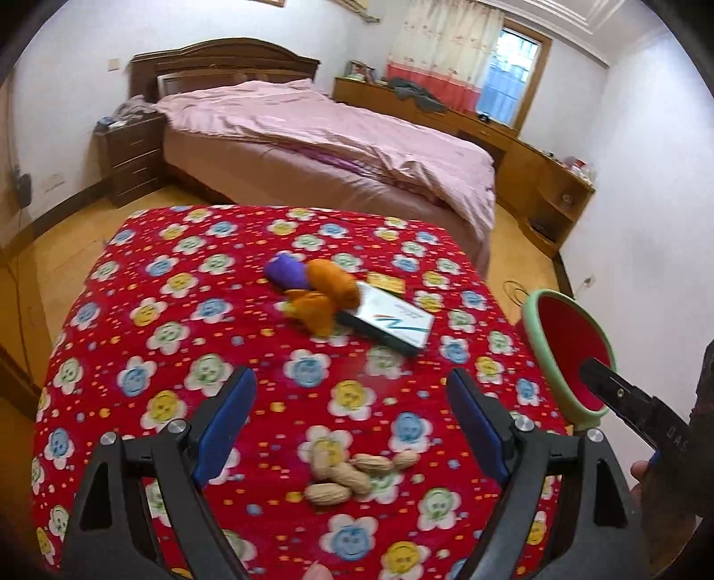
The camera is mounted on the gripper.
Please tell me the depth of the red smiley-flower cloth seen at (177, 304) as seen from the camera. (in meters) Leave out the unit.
0.240

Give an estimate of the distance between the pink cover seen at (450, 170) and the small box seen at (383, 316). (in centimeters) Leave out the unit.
78.8

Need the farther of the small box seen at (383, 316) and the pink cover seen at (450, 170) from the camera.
pink cover

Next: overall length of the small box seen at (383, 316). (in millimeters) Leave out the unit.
74

